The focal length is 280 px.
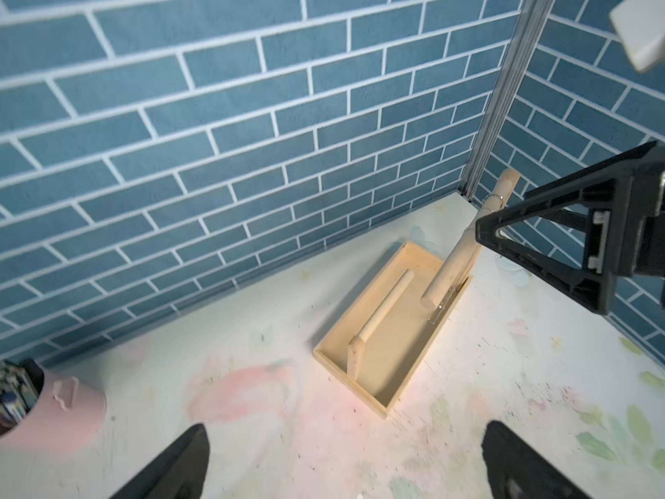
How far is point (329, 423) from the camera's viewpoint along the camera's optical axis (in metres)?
0.42

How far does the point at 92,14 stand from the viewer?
278mm

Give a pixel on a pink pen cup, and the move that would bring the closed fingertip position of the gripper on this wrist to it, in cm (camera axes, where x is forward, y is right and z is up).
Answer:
[63, 405], offset (30.0, -37.6, -14.6)

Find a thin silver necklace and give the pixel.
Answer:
(492,198)

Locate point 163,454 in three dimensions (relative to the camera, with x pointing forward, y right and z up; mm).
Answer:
(77, -47, -54)

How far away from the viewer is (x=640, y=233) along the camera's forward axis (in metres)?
0.12

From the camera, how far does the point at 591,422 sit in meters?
0.40

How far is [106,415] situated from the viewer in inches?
17.59

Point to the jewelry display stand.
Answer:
[381, 310]

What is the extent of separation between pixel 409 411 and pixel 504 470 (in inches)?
15.98

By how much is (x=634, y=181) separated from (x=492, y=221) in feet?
0.30

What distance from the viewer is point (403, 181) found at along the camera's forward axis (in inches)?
25.44

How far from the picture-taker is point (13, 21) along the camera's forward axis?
0.26 meters

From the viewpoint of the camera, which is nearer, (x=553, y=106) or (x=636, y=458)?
(x=636, y=458)

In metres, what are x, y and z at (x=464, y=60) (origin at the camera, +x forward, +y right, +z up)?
(0.505, 0.235, 0.312)

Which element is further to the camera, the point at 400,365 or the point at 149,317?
the point at 149,317

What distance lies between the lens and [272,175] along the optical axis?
1.571 ft

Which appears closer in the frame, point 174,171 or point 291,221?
point 174,171

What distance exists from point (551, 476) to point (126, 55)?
1.393 feet

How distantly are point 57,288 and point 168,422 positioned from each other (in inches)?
9.44
